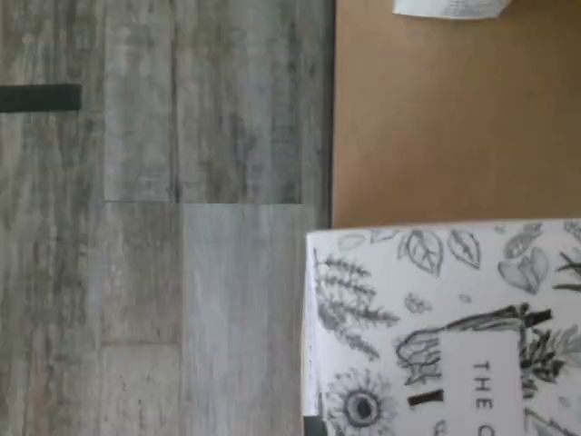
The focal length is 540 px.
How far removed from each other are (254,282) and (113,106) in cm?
15.5

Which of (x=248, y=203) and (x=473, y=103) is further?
(x=248, y=203)

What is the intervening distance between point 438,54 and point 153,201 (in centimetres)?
20.6

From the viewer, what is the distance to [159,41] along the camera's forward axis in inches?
14.96

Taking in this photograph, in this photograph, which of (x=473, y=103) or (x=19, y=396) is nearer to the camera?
(x=473, y=103)

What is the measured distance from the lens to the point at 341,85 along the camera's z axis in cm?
30.8

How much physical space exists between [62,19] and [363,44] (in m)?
0.215

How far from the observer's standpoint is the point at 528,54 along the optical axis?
12.14 inches

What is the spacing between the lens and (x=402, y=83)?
0.308 meters

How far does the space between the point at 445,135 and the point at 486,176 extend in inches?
1.27

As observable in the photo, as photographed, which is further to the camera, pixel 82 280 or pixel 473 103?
pixel 82 280

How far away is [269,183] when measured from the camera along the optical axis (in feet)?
1.245

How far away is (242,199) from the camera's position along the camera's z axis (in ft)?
1.243

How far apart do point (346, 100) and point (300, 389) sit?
19.6 cm

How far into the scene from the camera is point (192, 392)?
37.4 centimetres

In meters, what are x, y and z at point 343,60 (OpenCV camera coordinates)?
(0.025, -0.094, 0.309)

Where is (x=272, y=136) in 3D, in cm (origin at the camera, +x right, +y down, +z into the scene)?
(-1.8, -6.3, 38.0)

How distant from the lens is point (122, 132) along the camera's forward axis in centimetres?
37.8

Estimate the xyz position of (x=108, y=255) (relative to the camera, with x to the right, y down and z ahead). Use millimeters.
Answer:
(-130, 19, 376)

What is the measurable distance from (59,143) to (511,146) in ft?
0.956

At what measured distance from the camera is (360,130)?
1.009ft
